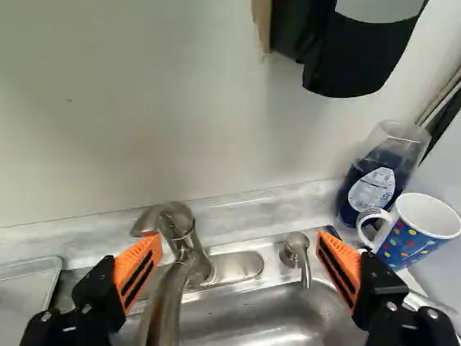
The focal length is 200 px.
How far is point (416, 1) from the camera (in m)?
0.144
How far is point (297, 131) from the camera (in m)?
0.322
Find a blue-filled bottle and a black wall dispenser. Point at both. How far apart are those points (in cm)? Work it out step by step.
Blue-filled bottle: at (379, 175), depth ≈ 31.5 cm
Black wall dispenser: at (349, 32), depth ≈ 15.3 cm
Gap in the image plane ≈ 17.1 cm
Depth gap = 31.5 − 15.3 = 16.2 cm
Straight-line distance = √(gap in the image plane² + depth gap²) = √(17.1² + 16.2²) = 23.6 cm
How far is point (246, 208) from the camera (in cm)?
40.0
